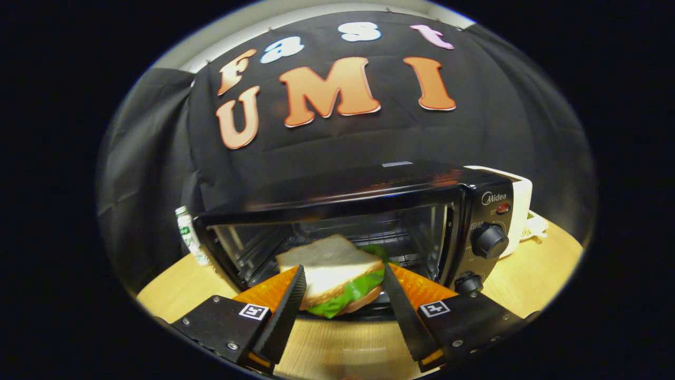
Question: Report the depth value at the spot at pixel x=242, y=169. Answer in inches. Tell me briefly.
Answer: Along the camera's viewing axis, the spot at pixel x=242, y=169 is 24.4in out.

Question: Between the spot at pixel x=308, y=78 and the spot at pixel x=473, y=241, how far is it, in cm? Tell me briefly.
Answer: The distance of the spot at pixel x=473, y=241 from the spot at pixel x=308, y=78 is about 68.8cm.

